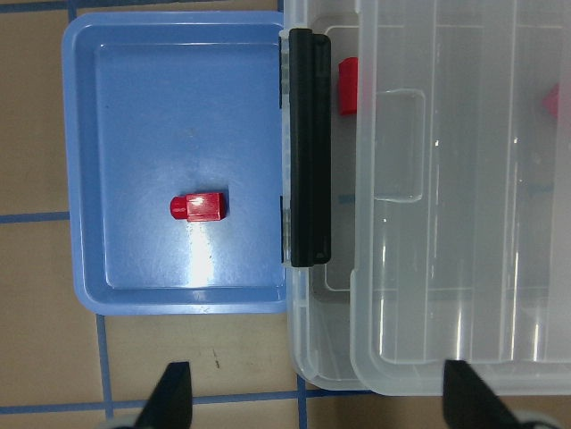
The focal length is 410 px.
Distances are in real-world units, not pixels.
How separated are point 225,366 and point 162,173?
24.6cm

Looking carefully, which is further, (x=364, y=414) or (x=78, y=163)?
(x=364, y=414)

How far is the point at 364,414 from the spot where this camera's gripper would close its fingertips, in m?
0.409

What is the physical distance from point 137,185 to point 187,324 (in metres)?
0.178

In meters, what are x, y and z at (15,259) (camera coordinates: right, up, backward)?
(-0.328, -0.055, -0.493)

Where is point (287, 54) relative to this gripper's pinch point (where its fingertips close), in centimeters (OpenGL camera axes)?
(-1.3, 18.0, -15.3)

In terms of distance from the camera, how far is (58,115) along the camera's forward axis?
479 millimetres

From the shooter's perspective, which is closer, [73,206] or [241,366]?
[73,206]

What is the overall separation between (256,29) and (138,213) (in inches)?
9.80

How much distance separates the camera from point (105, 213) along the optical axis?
1.605 feet

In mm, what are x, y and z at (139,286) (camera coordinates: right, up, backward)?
(-181, -88, -498)

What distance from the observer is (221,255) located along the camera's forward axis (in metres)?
0.496

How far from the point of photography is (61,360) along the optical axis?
50.5 centimetres

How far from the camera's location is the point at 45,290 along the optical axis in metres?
0.497

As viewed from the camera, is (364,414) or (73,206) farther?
(364,414)

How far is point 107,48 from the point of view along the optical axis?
471 mm

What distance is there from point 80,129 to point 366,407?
0.472 meters

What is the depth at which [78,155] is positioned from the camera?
459mm

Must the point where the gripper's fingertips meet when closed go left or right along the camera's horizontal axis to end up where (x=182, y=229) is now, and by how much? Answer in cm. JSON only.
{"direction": "left", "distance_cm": 13.9}

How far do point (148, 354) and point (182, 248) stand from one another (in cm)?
13.9

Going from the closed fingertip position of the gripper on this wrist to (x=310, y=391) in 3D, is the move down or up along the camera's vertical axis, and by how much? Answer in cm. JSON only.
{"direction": "down", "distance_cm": 16.1}

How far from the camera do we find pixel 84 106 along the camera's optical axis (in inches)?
18.21

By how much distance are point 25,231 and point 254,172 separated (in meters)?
0.282

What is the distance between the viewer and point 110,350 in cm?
50.4

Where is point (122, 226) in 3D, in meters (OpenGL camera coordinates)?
(-0.198, -0.015, -0.491)
